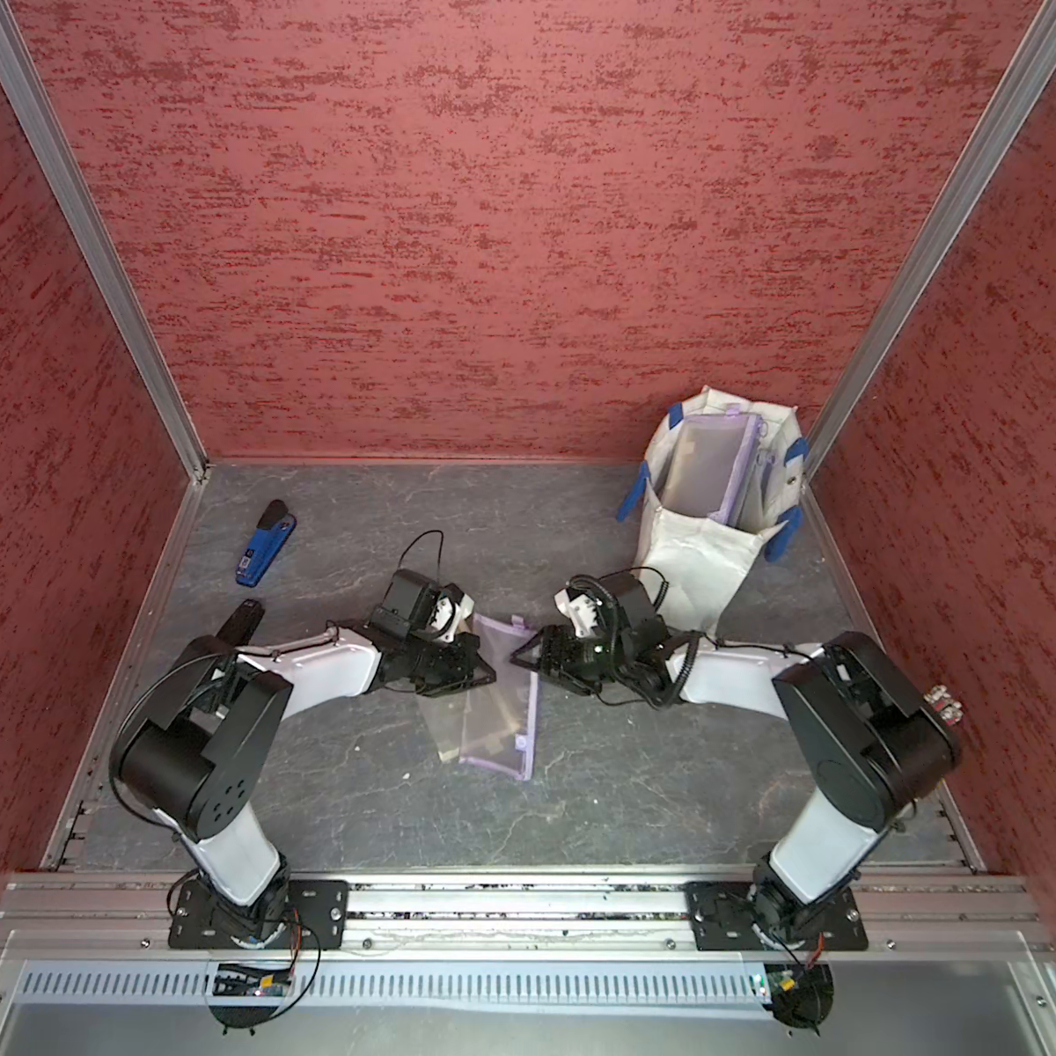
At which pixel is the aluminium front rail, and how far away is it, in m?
(910, 914), 0.769 m
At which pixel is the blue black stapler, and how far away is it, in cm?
(276, 524), 111.9 cm
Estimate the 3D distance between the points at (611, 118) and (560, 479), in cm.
59.5
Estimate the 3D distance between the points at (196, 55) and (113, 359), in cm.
45.3
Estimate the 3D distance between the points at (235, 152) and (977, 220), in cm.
99.0
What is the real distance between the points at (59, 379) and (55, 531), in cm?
20.5
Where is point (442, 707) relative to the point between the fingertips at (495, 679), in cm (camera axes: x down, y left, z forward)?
4.8, 7.6, 2.8
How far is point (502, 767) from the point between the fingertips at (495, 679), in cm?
11.6
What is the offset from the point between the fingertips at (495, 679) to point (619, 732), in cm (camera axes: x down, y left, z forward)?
7.7, -17.6, 0.7
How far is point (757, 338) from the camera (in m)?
1.048
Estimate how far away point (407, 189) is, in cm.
86.0
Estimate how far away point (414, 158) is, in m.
0.830
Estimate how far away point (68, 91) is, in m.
0.783
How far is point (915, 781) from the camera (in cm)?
47.7
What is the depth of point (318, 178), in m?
0.853
